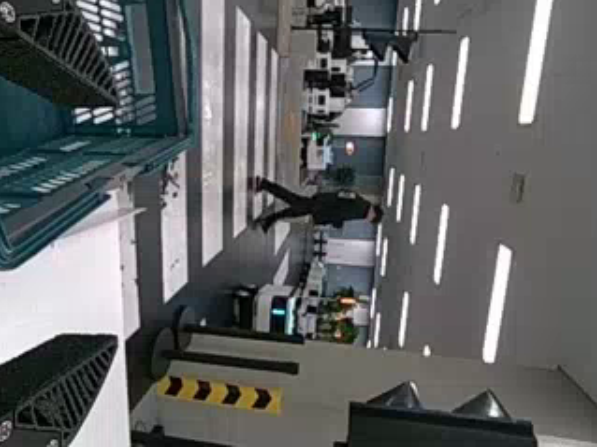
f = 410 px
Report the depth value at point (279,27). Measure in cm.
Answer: Point (279,27) sits about 578.0 cm away.
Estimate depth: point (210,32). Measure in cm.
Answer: Around 304.9 cm.
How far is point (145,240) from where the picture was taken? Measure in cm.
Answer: About 223.1 cm.
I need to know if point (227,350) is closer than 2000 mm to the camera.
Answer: nope
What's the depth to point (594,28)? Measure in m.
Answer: Approximately 2.895 m.
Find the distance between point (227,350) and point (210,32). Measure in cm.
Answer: Estimated: 244.0 cm.
